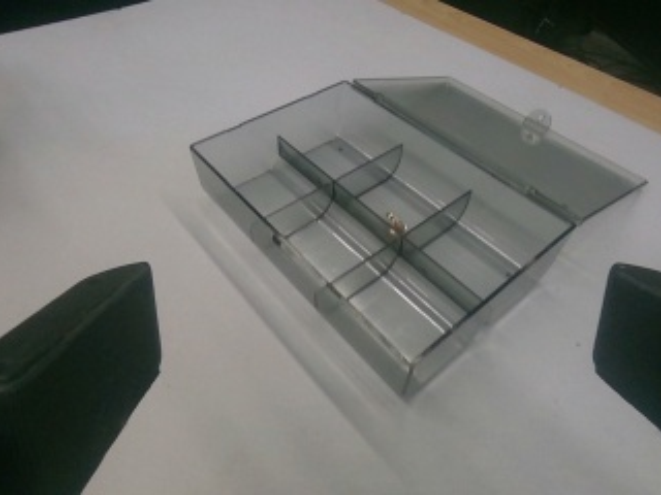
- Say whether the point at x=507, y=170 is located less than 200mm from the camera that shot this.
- no
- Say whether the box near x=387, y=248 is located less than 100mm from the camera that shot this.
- no
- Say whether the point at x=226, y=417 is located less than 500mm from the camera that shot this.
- yes
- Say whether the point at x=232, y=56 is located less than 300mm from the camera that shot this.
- no
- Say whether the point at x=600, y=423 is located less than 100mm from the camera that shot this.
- no
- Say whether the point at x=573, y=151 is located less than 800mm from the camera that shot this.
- yes
